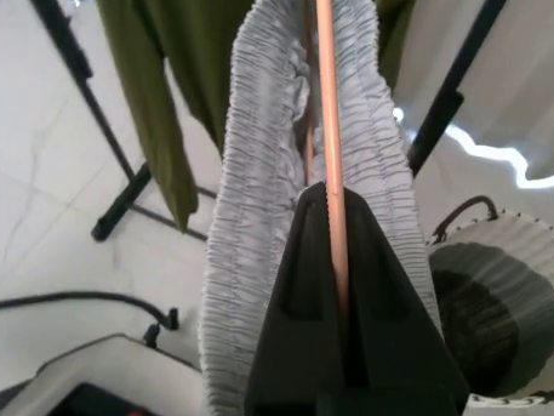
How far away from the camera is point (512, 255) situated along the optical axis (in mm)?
863

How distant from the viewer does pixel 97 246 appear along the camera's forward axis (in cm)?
118.0

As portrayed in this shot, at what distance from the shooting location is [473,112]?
1.320 metres

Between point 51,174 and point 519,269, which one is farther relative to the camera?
point 51,174

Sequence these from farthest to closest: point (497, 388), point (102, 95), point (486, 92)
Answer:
point (102, 95) → point (486, 92) → point (497, 388)

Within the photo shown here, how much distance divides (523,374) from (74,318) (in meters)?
1.102

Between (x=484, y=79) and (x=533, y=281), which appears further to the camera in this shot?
(x=484, y=79)

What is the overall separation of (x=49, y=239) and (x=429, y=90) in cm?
127.7

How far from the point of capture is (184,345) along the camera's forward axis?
1053 mm

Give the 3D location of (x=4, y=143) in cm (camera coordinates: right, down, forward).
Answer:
(-90.5, -21.4, 133.6)

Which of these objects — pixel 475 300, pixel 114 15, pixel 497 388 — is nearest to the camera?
pixel 114 15

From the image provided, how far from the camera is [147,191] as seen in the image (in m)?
1.273

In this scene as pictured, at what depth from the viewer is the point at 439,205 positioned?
1.320 m

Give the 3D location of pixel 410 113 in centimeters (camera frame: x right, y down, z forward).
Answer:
(48.1, -34.0, 137.9)

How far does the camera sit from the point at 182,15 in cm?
48.4

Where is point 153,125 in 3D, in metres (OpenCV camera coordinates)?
(-0.172, -0.116, 0.557)

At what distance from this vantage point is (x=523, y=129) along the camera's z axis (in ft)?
4.232

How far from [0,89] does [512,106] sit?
178.1 cm

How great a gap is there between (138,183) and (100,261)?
26.3cm

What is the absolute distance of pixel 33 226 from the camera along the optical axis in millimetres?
1202

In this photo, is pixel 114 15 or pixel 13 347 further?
pixel 13 347

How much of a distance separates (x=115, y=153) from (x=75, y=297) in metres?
0.414

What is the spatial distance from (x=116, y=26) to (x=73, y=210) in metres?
0.911
